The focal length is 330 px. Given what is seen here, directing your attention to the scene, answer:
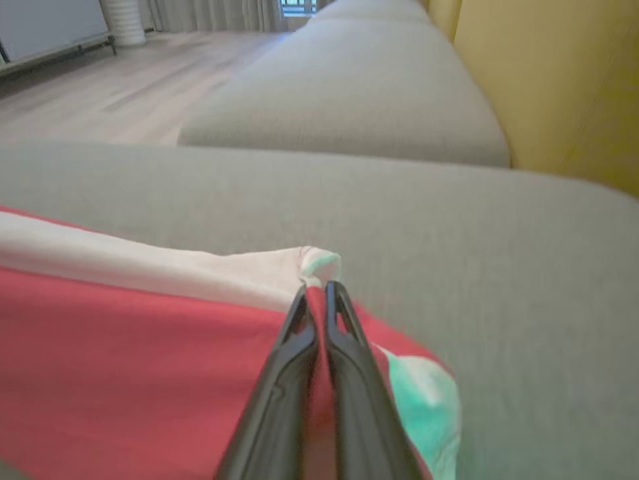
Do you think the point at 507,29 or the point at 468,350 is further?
the point at 507,29

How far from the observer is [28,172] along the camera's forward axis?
1.071 ft

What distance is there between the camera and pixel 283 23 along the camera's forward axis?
3293 mm

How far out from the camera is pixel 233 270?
162mm

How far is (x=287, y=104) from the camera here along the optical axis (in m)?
0.559

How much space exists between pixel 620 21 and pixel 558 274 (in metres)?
0.336

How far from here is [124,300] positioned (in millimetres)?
154

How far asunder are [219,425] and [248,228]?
0.489ft

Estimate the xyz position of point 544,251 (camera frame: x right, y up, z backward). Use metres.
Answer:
(0.167, -0.008, -0.241)

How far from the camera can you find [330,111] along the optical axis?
0.539 metres

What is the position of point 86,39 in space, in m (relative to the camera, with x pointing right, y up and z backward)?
(-1.639, 1.411, -2.337)

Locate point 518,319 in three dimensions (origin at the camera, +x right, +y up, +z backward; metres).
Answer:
(0.117, -0.047, -0.189)

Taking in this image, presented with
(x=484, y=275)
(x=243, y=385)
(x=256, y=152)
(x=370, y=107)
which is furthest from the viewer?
(x=370, y=107)

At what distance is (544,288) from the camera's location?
0.209 meters

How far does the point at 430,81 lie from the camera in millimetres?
657

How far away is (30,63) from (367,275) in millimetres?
3283

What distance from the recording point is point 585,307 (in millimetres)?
200

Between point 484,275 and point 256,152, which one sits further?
point 256,152

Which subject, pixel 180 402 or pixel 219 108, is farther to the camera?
pixel 219 108

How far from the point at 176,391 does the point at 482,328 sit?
0.163m

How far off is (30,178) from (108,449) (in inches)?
12.14

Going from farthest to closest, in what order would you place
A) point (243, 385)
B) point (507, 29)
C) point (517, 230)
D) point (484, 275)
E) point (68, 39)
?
1. point (68, 39)
2. point (507, 29)
3. point (517, 230)
4. point (484, 275)
5. point (243, 385)

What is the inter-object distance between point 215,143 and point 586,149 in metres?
0.528
